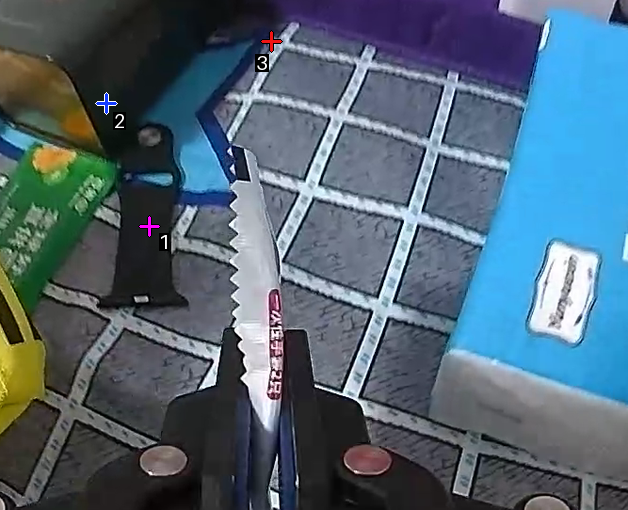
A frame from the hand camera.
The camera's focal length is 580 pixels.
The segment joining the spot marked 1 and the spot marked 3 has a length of 0.118 meters.
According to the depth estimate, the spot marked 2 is 0.225 meters from the camera.
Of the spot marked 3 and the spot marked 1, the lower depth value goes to the spot marked 1.
